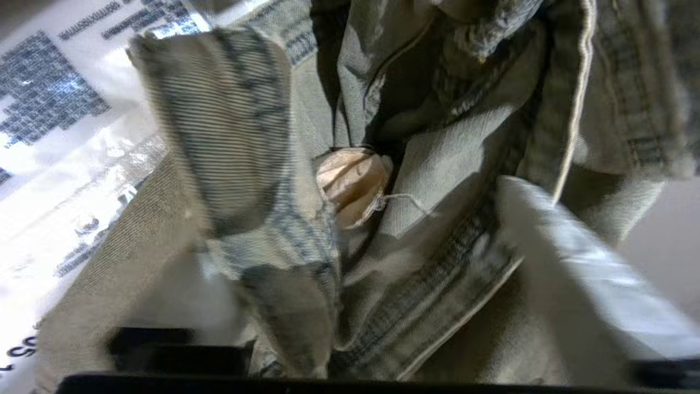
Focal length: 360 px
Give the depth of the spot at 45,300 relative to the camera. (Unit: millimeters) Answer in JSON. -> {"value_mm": 172}
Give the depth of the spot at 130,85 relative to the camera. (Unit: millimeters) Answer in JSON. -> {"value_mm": 157}
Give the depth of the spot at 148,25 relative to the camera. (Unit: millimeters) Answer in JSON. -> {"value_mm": 154}
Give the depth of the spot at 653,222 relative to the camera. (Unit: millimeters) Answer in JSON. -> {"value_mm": 305}
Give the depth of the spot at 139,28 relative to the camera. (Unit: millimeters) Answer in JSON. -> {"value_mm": 153}
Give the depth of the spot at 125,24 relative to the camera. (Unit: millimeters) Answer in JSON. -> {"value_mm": 152}
